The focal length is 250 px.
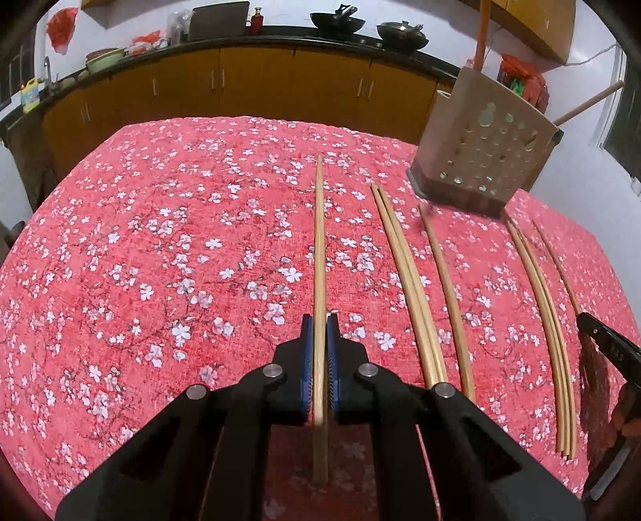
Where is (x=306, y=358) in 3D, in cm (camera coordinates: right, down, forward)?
(-0.5, 3.6, 8.6)

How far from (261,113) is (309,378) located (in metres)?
1.38

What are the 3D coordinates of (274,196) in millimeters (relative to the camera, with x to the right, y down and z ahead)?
(-37, -53, 197)

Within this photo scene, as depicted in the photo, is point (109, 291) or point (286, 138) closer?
point (109, 291)

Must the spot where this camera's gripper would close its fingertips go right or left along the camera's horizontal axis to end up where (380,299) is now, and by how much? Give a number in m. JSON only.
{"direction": "right", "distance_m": 0.038}

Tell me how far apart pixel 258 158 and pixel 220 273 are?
0.14 m

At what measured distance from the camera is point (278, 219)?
0.18 meters

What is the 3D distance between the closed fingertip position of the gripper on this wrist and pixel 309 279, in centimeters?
3.1

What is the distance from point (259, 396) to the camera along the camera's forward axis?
65 millimetres

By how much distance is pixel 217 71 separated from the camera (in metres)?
0.91

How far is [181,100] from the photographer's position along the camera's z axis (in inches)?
39.46

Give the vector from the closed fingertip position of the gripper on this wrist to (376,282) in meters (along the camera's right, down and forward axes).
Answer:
(0.037, -0.021, 0.026)

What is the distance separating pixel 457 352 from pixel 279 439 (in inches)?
4.54

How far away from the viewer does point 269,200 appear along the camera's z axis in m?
0.19

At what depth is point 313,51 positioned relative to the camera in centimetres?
87.9

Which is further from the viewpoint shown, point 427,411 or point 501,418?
point 501,418

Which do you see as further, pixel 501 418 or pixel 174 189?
pixel 174 189

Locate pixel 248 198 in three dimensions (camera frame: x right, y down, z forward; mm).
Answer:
(-57, -50, 190)

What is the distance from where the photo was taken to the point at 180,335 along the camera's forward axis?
0.11 metres

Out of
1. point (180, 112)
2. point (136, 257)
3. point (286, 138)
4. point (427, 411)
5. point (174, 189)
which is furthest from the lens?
point (180, 112)

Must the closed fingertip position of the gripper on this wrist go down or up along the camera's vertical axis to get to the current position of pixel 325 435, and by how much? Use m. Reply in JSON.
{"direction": "down", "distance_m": 0.044}

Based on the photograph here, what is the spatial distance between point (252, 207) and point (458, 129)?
0.19 m

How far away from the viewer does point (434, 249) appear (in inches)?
7.26

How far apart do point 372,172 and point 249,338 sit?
207 mm

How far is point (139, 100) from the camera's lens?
93.0 centimetres

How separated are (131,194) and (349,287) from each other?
21.0 centimetres

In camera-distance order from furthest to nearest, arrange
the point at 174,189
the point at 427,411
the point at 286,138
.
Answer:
the point at 286,138, the point at 174,189, the point at 427,411
